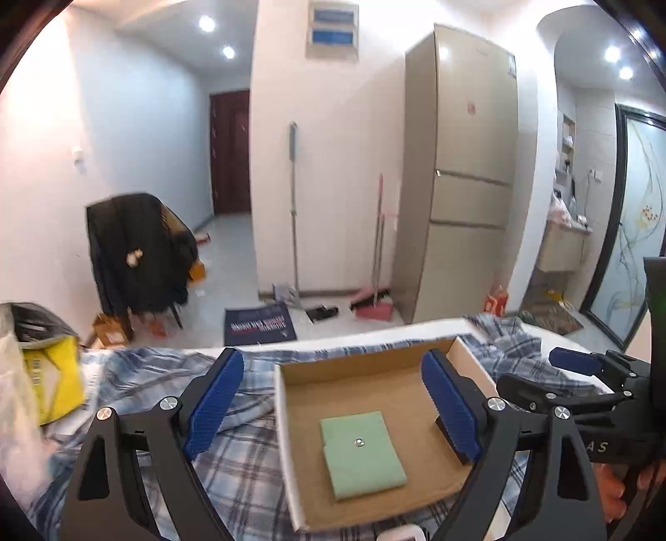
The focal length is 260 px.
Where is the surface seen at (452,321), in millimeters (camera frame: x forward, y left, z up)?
(431, -220, -73)

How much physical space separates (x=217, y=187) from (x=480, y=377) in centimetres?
437.1

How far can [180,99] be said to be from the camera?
2.184m

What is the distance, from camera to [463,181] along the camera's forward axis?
3.478 feet

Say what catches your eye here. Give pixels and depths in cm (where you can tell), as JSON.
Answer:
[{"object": "green snap pouch", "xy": [361, 453], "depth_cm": 21.0}, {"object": "yellow bag", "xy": [54, 382]}, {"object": "open cardboard box", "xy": [287, 436]}]

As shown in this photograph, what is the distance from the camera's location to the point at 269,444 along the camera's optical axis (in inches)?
8.76

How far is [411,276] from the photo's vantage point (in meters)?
1.429

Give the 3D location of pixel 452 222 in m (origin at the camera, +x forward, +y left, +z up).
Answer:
(1.160, -0.602, 0.294)

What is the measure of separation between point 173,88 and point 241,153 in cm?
167.2

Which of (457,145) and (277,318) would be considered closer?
(457,145)

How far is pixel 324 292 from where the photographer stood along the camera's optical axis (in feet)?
5.995

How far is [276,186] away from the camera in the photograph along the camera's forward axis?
1.450 m

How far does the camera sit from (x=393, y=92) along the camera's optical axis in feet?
4.034

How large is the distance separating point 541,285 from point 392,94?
2376mm

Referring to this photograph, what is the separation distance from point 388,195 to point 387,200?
0.109ft

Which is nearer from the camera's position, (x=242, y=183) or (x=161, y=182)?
(x=161, y=182)

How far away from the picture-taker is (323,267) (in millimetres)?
1729

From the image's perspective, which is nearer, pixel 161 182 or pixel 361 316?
pixel 361 316
